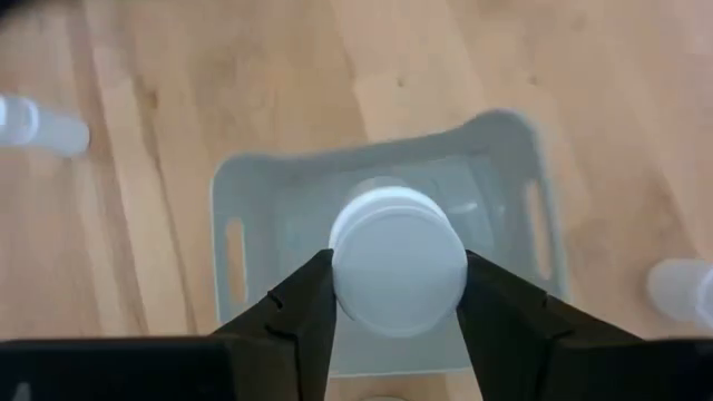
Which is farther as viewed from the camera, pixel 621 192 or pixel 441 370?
pixel 621 192

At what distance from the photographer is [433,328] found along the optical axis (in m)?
0.092

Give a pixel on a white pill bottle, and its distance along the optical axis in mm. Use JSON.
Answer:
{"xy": [398, 260], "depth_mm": 88}

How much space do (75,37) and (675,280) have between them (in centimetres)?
54.5

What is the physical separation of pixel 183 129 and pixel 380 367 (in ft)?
0.868

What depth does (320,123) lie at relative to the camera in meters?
0.301

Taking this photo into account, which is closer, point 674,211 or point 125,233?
point 674,211

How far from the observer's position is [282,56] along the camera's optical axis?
315 mm

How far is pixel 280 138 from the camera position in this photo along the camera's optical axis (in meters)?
0.307

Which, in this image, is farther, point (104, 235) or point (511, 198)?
point (104, 235)

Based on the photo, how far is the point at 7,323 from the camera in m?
0.341

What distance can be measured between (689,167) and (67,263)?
51.7 centimetres

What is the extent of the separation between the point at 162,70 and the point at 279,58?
0.117 meters

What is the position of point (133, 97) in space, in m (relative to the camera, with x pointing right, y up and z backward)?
(-0.214, 0.100, -0.339)

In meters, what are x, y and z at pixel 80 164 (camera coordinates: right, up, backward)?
(-0.268, 0.037, -0.343)

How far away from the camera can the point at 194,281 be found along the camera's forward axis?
0.308 metres

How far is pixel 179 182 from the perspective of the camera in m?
0.321

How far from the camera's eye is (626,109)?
0.842 ft
